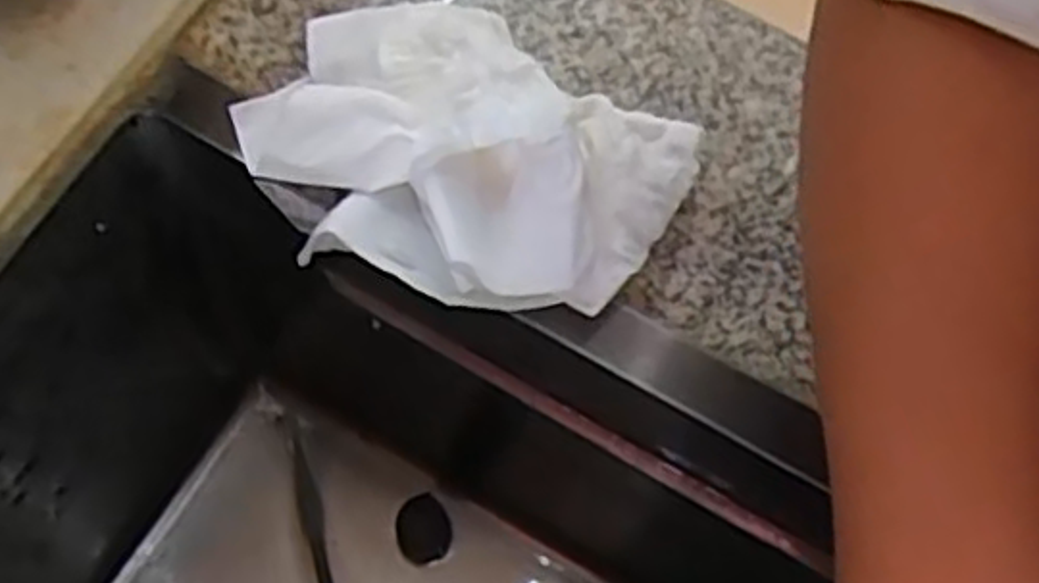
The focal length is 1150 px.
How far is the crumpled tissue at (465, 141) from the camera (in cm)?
38.3
